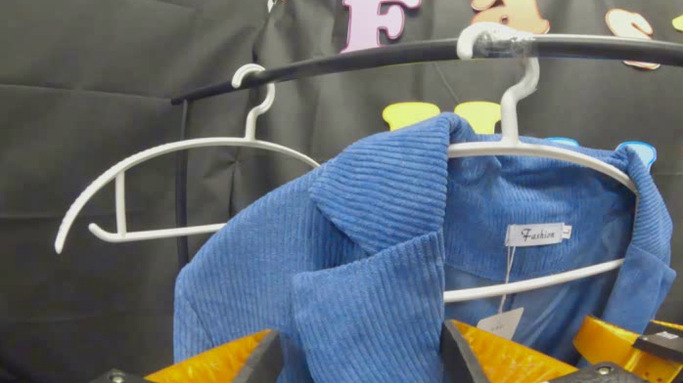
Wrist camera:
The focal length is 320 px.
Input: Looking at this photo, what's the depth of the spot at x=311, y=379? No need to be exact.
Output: It's about 15 cm away.
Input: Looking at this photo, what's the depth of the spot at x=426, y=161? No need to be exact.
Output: It's about 14 cm away.
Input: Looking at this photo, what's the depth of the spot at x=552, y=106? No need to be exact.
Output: It's about 66 cm away.
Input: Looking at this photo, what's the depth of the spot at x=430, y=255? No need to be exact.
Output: It's about 13 cm away.
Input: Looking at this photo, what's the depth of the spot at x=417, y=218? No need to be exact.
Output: It's about 14 cm away.
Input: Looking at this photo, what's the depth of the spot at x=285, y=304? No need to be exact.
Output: It's about 16 cm away.
